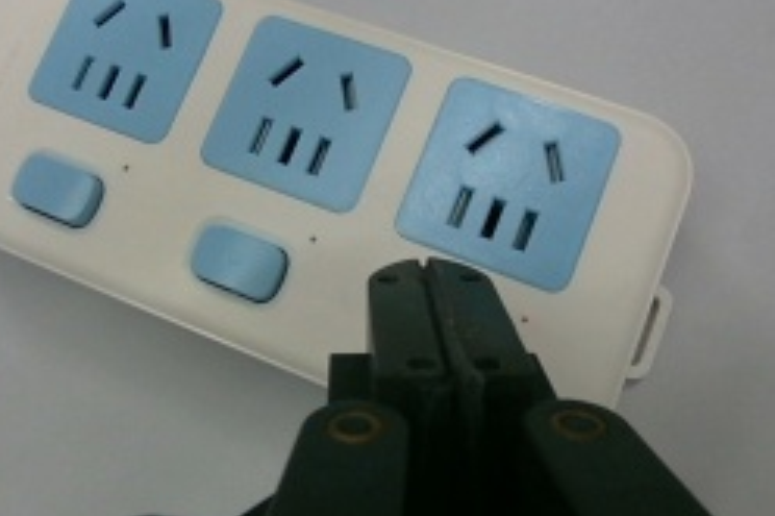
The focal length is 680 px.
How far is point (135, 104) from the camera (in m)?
0.139
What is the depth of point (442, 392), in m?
0.077
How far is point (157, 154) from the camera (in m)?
0.137
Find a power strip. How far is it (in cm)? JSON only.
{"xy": [201, 142], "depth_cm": 13.6}
